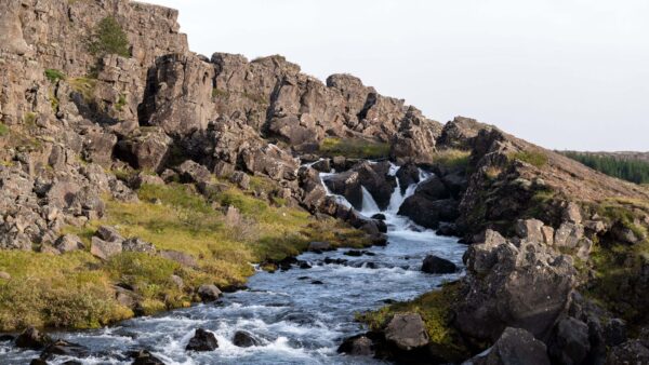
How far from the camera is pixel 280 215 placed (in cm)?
7238

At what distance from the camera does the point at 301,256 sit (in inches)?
2349

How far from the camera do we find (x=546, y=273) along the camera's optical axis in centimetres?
3019

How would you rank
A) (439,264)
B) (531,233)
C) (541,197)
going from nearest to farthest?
(531,233) → (439,264) → (541,197)

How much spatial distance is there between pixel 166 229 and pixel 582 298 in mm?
38378

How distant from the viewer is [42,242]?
136 ft

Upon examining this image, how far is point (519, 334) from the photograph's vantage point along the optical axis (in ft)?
85.8

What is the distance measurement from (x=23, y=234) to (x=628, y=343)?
1485 inches

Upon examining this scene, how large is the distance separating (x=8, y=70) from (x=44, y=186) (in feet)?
64.8

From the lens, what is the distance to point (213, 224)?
60.8 meters

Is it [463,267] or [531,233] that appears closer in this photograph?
[531,233]

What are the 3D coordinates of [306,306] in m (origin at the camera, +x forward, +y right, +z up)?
(39.66, -1.20, -8.36)

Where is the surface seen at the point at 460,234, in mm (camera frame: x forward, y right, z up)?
(76438, 17659, -6824)

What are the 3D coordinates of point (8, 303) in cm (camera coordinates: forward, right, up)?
(3250, -1750, -673)

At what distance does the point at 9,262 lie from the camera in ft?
123

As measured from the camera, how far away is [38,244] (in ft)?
136

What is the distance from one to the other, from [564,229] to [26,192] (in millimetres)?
44018

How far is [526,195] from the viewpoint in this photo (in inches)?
2645

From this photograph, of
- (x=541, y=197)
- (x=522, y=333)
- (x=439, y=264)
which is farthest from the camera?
(x=541, y=197)

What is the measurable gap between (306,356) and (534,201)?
41924 mm

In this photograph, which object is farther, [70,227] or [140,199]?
[140,199]

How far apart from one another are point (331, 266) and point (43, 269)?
2587 centimetres
